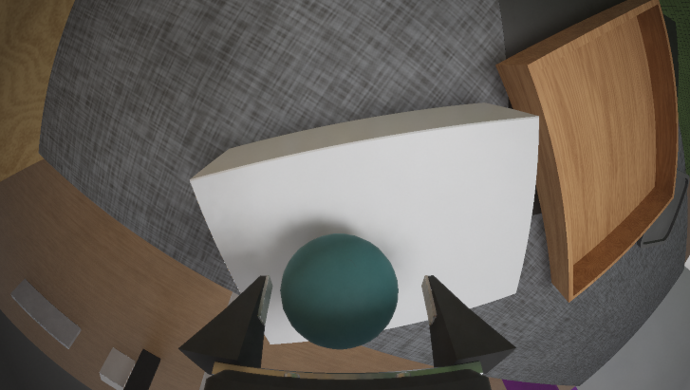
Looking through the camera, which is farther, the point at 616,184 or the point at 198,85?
the point at 616,184

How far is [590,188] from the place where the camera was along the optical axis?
0.722ft

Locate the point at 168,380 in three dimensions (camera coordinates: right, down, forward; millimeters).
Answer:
(-1361, 1417, 1491)

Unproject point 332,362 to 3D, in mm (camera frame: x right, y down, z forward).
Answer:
(-73, 925, 1345)

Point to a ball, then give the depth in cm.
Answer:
(339, 291), 10.2 cm

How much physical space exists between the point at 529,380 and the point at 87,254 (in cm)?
188.4

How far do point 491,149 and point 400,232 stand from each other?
2.69 inches

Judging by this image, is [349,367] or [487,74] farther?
[349,367]

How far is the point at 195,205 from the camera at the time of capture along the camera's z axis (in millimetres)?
210

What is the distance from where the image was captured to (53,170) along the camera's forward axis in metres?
0.82

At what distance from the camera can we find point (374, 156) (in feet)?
0.43

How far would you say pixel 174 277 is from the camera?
3.508 ft

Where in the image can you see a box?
[387, 195]

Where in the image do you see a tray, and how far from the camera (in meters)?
(600, 134), 0.196 meters

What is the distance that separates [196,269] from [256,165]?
170 millimetres

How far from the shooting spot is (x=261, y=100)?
0.595 ft

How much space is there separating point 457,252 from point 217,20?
0.740 ft

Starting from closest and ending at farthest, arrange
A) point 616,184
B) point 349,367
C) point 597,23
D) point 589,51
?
point 597,23
point 589,51
point 616,184
point 349,367

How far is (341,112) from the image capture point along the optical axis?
0.19m

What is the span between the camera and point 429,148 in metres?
0.13
